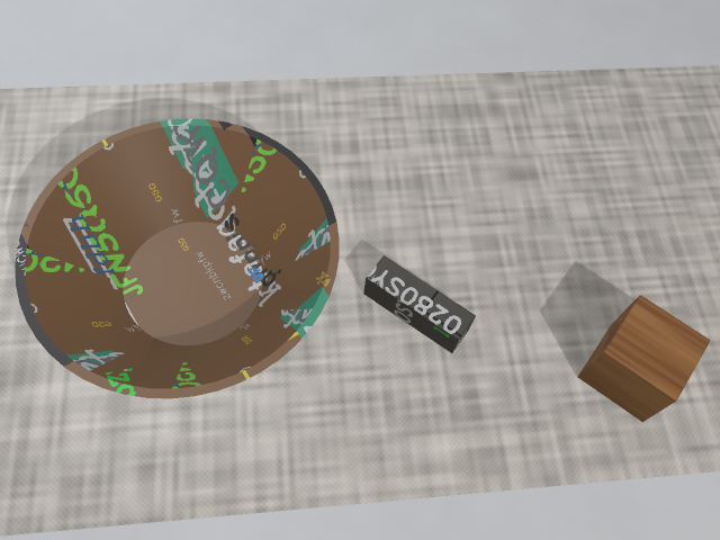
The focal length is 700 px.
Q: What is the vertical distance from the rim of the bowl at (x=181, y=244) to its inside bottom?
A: Approx. 1.7 in.
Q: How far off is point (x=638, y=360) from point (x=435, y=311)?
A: Approx. 4.1 in.
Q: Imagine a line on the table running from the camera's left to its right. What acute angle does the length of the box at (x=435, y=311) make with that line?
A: Approx. 36 deg.
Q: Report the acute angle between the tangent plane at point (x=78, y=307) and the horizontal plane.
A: Approx. 48 deg.
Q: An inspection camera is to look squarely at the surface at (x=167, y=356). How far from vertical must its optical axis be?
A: Approx. 48 deg.
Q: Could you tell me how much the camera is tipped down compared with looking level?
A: Approx. 63 deg.
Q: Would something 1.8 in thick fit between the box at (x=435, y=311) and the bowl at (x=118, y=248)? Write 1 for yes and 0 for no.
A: 0
